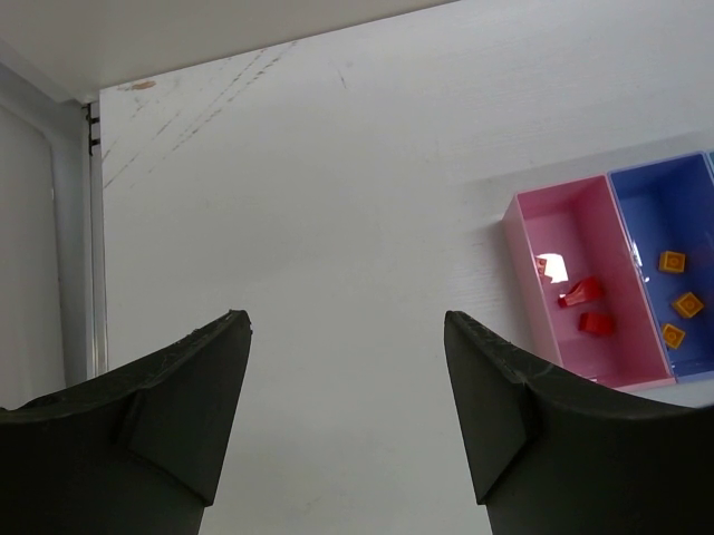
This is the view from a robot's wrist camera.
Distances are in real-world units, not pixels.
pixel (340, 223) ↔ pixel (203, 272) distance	6.1 inches
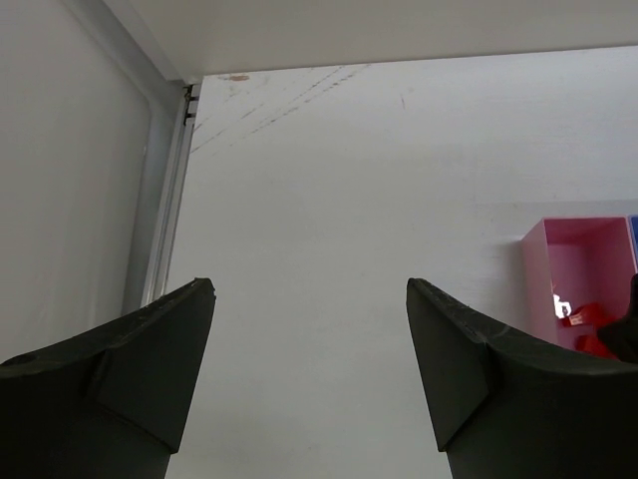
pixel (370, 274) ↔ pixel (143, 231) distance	14.2 inches
